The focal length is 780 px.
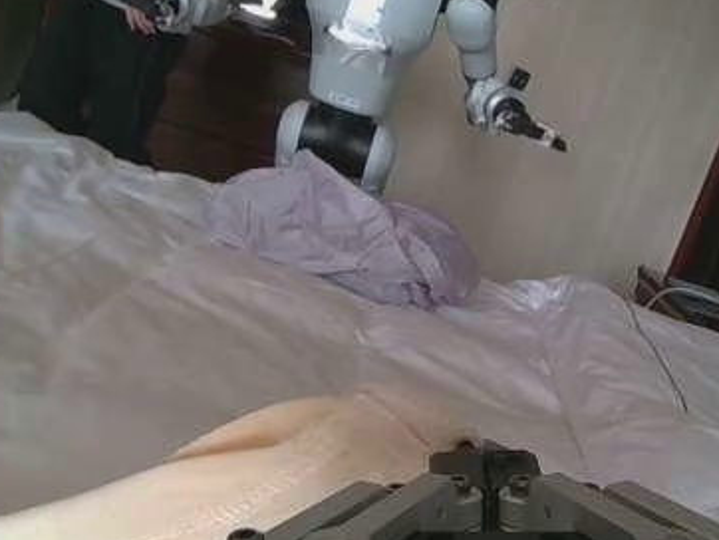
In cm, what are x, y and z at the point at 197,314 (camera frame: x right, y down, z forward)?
(-18.3, 5.2, 91.5)

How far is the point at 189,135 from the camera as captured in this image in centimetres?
301.9

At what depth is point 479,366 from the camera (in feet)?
3.321

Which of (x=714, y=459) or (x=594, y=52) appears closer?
(x=714, y=459)

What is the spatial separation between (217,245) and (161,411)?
1.810ft

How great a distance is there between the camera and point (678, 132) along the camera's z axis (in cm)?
332.0

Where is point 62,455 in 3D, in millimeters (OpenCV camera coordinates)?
(-213, 135, 582)

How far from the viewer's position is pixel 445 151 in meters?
3.417

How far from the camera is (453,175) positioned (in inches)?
135.51

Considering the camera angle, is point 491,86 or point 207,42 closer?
point 491,86

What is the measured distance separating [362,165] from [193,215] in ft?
1.949

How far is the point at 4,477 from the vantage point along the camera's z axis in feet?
1.787

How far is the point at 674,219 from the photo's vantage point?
3.414 m

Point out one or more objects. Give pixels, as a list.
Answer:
- cream cloth [72, 539]

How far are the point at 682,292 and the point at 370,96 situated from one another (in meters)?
1.016

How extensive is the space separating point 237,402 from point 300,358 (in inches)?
6.43

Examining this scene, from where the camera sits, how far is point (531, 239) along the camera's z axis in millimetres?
3487

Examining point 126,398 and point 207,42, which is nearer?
point 126,398
